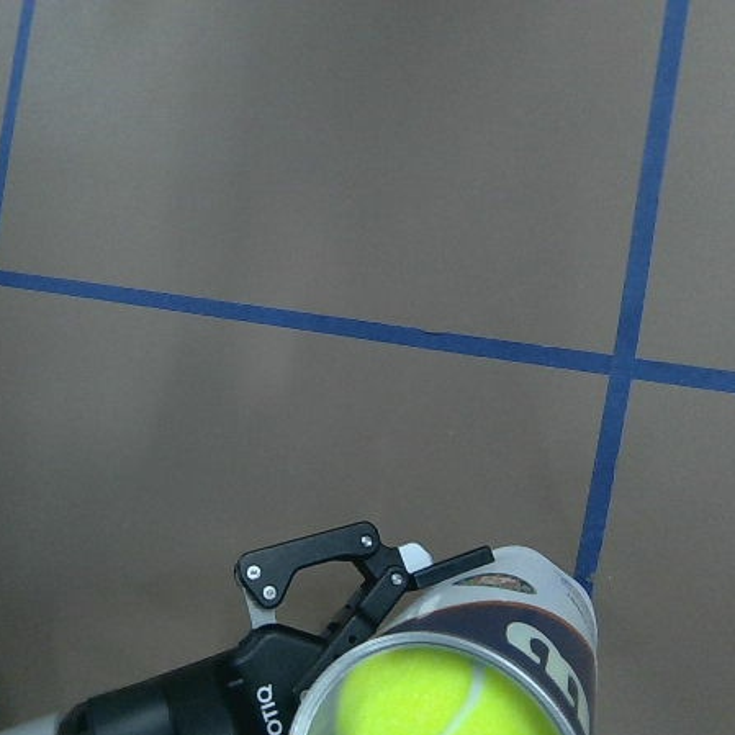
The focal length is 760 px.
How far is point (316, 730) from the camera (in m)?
0.20
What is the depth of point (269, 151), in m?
0.44
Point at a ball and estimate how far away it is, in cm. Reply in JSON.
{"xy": [410, 694], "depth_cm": 19.1}
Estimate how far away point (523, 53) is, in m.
0.39
